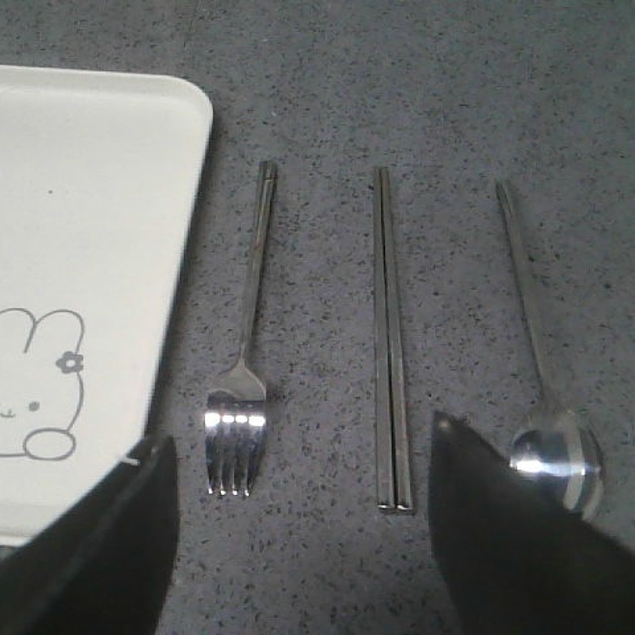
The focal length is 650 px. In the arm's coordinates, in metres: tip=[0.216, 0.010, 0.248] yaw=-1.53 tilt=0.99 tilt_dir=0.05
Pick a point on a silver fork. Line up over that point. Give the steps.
Silver fork: at (236, 416)
Spot straight below the gripper: (324, 631)
Gap right in the image ≈ -0.034 m
Gap up in the image ≈ 0.080 m
Image right, in the arm's axes = (cos(yaw), sin(yaw)) = (cos(-1.53), sin(-1.53)) = (0.041, -0.999)
Image up, in the arm's axes = (-sin(yaw), cos(yaw)) = (0.999, 0.041)
Move = gap right × image right + gap up × image up = -0.034 × (0.041, -0.999) + 0.080 × (0.999, 0.041) = (0.079, 0.037) m
Target = tip + move = (0.216, 0.010) + (0.079, 0.037) = (0.295, 0.047) m
Length of the move = √(0.079² + 0.037²) = 0.087 m
Lined up before moving (within 0.02 m)? 0.087 ≥ 0.02, so no
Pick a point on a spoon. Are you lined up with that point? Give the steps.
Spoon: at (556, 453)
Spot straight below the gripper: (324, 631)
Gap right in the image ≈ 0.097 m
Gap up in the image ≈ 0.064 m
Image right, in the arm's axes = (cos(yaw), sin(yaw)) = (cos(-1.53), sin(-1.53)) = (0.041, -0.999)
Image up, in the arm's axes = (-sin(yaw), cos(yaw)) = (0.999, 0.041)
Move = gap right × image right + gap up × image up = 0.097 × (0.041, -0.999) + 0.064 × (0.999, 0.041) = (0.068, -0.094) m
Target = tip + move = (0.216, 0.010) + (0.068, -0.094) = (0.284, -0.084) m
Length of the move = √(0.068² + (-0.094)²) = 0.116 m
Lined up (within 0.02 m)? 0.116 ≥ 0.02, so no
